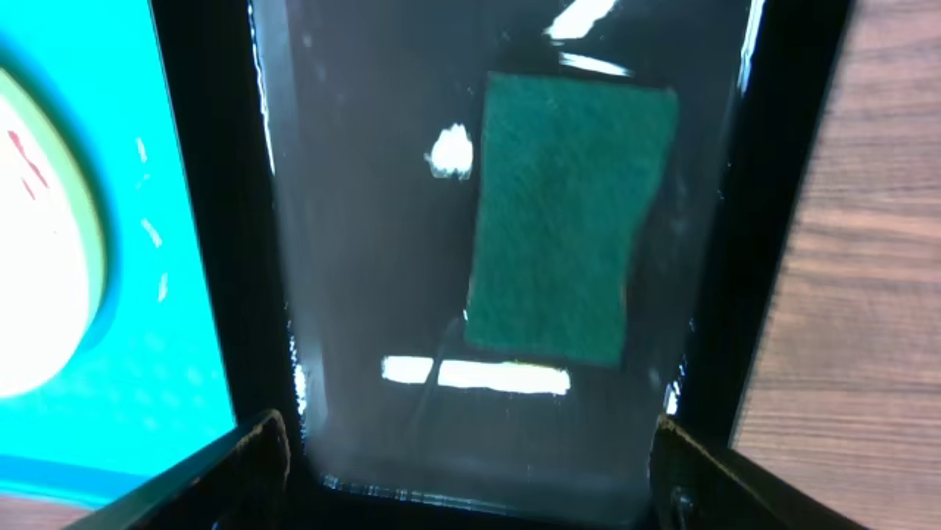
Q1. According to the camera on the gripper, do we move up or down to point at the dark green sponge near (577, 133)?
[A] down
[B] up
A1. [B]

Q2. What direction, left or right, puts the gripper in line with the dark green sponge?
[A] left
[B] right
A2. [B]

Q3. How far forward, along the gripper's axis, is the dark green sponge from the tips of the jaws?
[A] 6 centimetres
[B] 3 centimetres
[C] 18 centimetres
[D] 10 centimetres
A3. [D]

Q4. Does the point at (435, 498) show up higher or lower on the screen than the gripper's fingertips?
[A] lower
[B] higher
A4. [A]

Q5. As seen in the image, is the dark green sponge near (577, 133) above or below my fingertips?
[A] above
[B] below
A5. [A]

